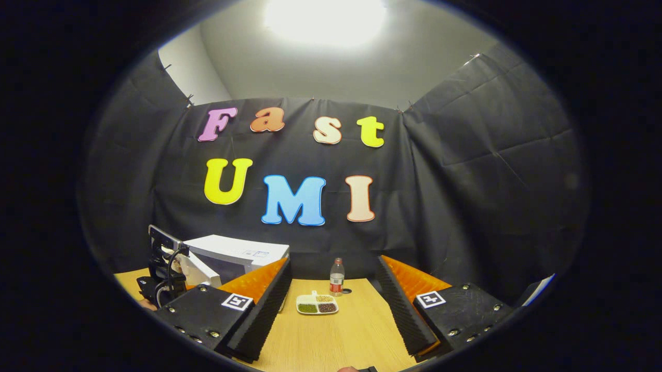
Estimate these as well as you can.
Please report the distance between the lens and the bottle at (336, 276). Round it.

59cm.

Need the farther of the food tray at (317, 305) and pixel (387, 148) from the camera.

Pixel (387, 148).

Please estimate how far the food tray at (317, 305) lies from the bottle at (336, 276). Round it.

16cm.

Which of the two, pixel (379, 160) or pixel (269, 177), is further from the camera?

Pixel (379, 160).

